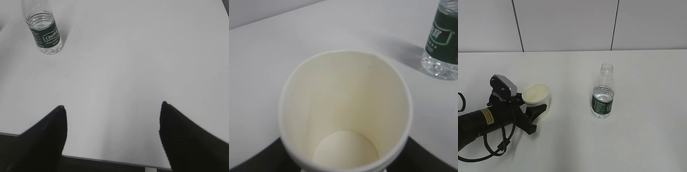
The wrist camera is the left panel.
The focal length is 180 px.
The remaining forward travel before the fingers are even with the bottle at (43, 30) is 28.0 cm.
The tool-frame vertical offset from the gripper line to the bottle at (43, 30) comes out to 1.4 cm up.
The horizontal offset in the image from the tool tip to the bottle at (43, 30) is 14.1 cm left.
